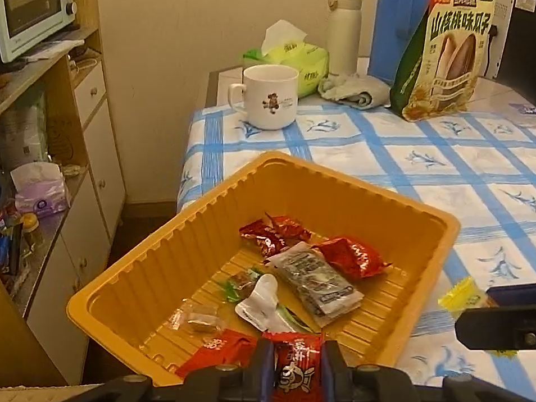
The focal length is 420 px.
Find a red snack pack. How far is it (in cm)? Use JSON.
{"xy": [352, 257], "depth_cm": 38.0}
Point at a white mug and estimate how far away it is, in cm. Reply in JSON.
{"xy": [268, 90], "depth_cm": 57.0}
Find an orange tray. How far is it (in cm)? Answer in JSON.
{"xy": [124, 308], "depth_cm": 30.6}
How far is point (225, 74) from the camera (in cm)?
81.8
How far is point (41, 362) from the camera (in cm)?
75.3
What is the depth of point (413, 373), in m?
0.319
